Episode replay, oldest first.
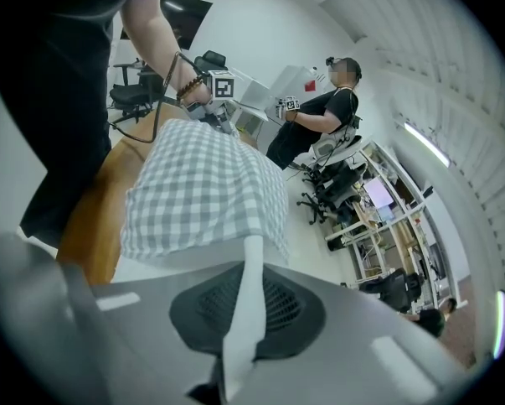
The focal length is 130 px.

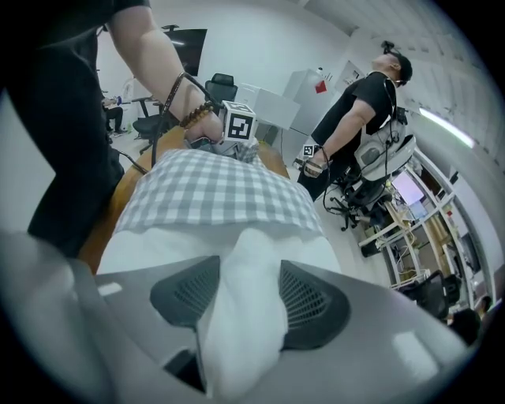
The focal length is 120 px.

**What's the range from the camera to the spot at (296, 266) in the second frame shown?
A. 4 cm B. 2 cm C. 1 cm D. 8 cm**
D.

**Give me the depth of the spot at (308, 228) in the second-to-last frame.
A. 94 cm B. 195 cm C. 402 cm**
B.

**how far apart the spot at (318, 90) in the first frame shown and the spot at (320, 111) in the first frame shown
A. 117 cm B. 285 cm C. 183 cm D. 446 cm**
A.

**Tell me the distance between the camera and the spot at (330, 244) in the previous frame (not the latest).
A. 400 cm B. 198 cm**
B.

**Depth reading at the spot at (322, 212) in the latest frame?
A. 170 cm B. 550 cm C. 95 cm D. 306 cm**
A.

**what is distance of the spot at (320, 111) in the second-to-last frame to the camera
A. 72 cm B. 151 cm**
A.

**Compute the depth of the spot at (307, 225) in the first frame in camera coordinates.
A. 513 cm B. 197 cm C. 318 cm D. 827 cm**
B.

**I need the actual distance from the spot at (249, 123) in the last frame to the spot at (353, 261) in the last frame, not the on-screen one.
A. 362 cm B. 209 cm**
B.

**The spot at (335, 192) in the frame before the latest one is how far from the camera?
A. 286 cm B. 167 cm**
B.

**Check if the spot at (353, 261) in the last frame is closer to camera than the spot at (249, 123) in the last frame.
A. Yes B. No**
B.

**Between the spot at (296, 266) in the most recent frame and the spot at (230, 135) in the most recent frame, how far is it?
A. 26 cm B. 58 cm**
A.

